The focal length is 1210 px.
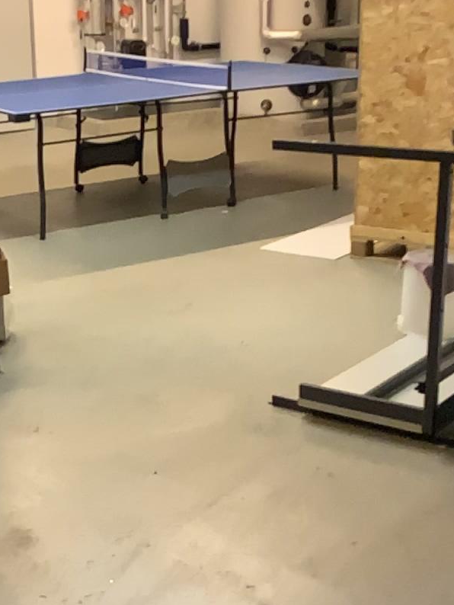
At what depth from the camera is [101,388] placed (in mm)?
4330

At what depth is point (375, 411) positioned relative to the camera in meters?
4.02

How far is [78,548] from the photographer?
10.6 feet

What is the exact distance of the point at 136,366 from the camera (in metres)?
4.55

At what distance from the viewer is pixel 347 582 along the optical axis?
3.06 metres

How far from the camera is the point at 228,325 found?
4985 mm
